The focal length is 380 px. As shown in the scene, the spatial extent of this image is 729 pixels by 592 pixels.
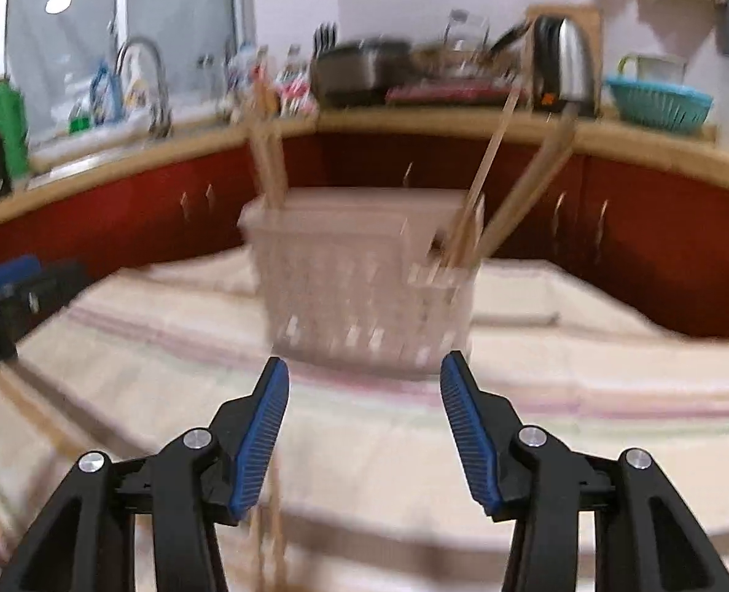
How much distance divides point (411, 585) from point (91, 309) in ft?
1.80

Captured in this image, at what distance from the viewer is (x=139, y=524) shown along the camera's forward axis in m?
0.20

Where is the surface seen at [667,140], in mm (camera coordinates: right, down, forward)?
(488, -239, 418)

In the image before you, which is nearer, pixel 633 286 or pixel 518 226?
pixel 633 286

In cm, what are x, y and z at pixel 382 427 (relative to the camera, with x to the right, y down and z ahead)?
(1.4, 10.2, 28.0)

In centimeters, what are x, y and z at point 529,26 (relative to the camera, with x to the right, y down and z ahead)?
(34.2, -54.6, 57.1)

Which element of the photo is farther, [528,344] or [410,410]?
[528,344]

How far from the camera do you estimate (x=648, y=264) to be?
485 mm

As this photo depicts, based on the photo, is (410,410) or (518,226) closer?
(410,410)

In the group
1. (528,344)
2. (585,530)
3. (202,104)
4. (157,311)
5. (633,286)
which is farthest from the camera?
(202,104)

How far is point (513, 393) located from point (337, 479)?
0.521 feet

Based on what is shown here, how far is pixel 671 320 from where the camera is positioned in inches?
18.83

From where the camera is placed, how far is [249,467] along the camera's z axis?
0.08 m

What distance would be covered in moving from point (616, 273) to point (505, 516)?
62.1cm

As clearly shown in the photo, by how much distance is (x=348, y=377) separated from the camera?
0.33 metres

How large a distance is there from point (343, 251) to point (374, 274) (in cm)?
2.8

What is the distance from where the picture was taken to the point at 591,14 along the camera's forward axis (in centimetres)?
70.1

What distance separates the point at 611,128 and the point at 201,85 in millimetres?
1473

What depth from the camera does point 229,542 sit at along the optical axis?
7.62 inches

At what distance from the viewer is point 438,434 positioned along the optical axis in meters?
0.27

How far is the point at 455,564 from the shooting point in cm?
17.6

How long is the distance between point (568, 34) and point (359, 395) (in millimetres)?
765

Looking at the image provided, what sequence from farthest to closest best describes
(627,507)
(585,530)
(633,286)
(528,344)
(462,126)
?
(462,126), (633,286), (528,344), (585,530), (627,507)
